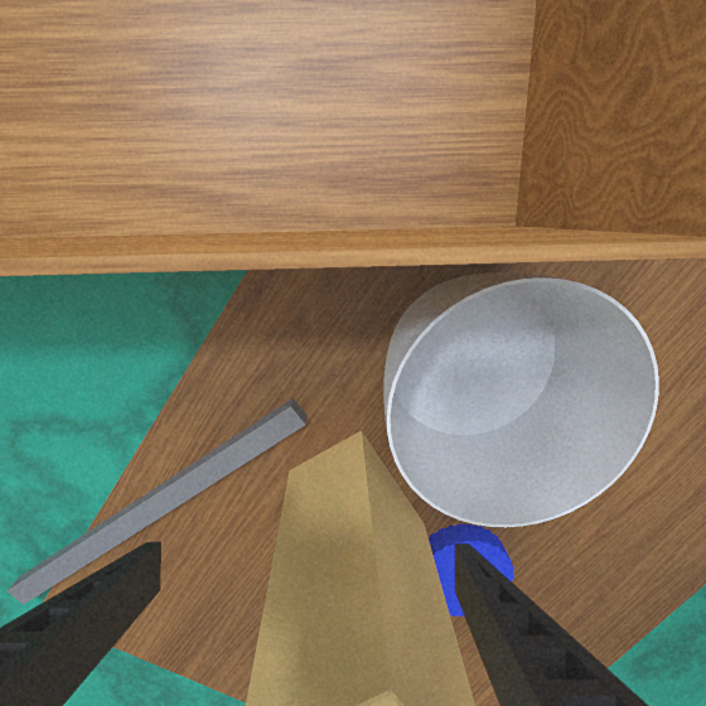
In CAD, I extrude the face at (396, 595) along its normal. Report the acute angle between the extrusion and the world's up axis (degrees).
90

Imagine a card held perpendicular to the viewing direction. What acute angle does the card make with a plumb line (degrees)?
72

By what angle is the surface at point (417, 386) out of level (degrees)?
0

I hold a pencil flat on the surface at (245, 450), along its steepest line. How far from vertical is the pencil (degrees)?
90

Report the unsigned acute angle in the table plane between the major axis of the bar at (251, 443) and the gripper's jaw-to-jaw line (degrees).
34

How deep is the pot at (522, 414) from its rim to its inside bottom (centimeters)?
6

